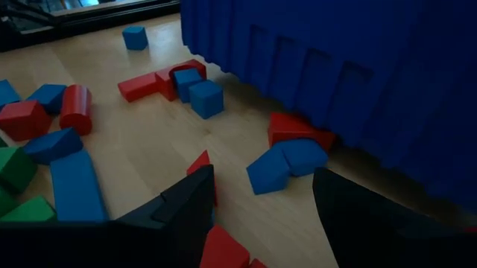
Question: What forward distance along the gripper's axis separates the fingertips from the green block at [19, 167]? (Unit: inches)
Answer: 3.3

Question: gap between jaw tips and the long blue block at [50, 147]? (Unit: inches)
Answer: 8.4

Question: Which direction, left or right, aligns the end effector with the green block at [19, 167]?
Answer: left

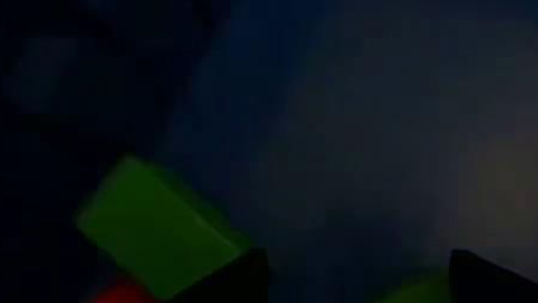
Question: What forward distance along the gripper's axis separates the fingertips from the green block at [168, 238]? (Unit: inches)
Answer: 0.4

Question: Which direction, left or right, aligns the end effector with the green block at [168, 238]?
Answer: left

